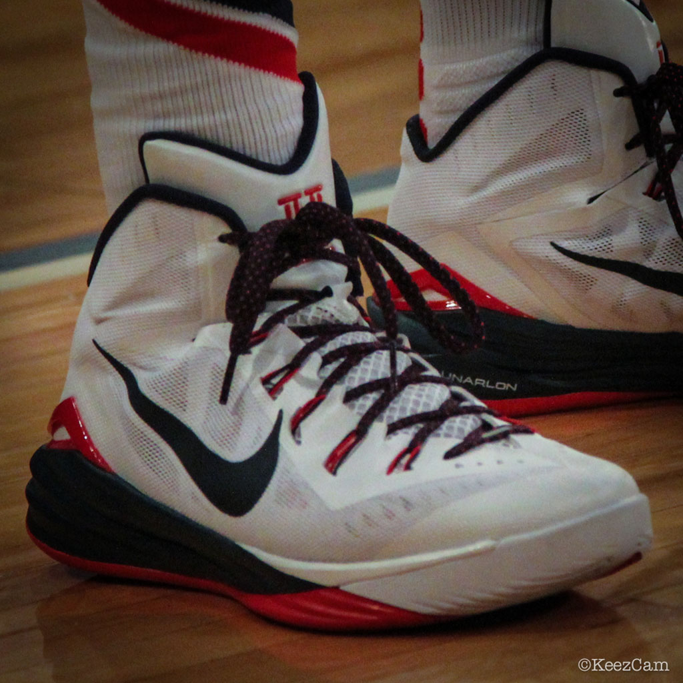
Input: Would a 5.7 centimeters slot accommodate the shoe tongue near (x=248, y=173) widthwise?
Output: No
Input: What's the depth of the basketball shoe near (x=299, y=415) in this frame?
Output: Approximately 60.0 centimeters
